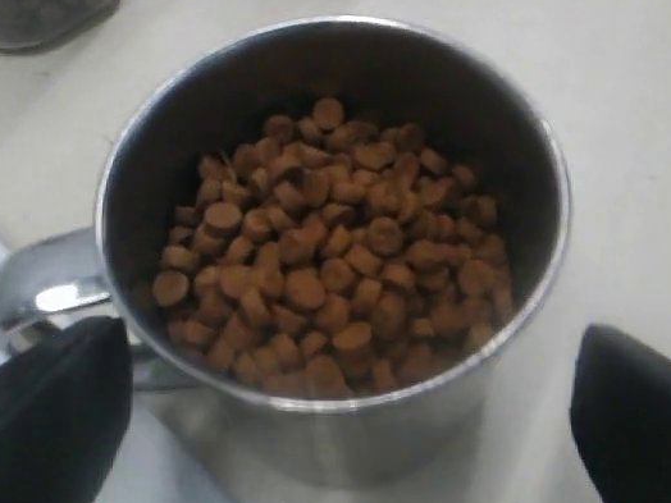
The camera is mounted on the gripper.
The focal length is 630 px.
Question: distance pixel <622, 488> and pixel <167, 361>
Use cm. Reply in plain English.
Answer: Just about 7.0 cm.

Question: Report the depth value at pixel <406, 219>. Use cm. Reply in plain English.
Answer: That's 13.3 cm.

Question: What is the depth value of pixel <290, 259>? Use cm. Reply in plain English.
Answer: Maybe 13.1 cm.

